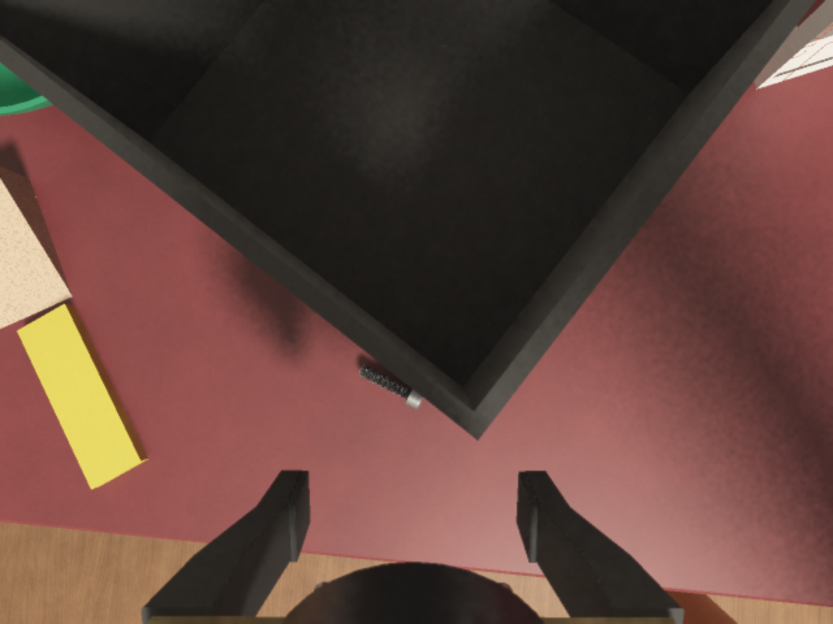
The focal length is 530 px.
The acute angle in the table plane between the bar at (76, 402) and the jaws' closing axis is 60 deg.
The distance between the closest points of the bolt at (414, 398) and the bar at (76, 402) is 10.6 cm.
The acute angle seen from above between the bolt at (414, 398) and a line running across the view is 27 deg.
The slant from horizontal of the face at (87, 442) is 0 deg.
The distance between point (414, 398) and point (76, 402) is 15.6 cm.
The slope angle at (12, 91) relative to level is 45 deg.
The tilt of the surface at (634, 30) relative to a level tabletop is 90 deg.
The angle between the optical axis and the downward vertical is 6 deg.
